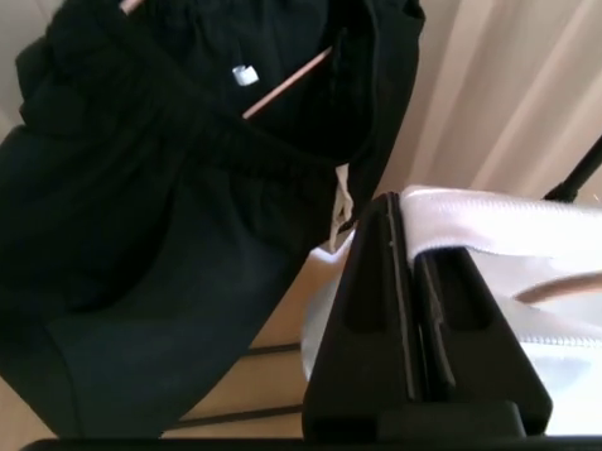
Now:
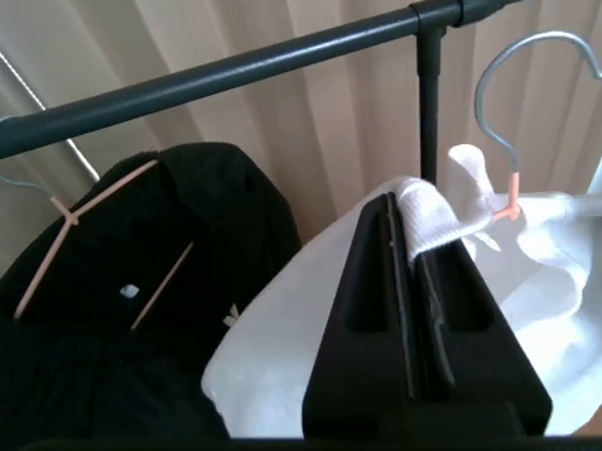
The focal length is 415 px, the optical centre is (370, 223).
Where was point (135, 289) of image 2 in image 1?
[253, 76]
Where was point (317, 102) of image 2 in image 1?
out of view
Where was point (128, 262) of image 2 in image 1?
[258, 36]
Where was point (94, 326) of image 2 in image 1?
[204, 94]
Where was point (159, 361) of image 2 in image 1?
[258, 183]
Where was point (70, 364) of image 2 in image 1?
[161, 132]
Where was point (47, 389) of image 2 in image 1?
[125, 153]
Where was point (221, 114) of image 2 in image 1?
out of view
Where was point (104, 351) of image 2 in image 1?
[204, 136]
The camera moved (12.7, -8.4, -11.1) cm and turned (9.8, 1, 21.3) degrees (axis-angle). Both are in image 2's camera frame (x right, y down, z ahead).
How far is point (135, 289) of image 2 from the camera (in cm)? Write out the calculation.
In image 1: (253, 76)
Lens distortion: small
Without the rotation = (253, 76) rotated by (-9.8, -1, -21.3) degrees = (218, 201)
Parallax in y = 201 - 289 = -88 px
Pixels from centre = 201 - 223 = -22 px
Depth = (focal length * move down - pixels from centre * move ahead) / parallax = (415 * (-8.4) - (-22) * (-11.1)) / (-88) = (-3486 - 244.2) / (-88) = -3730.2 / (-88) = 42.4 cm
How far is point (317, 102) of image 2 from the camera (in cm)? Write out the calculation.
In image 1: out of view, so can't triangulate
Estimated depth: about 75.5 cm
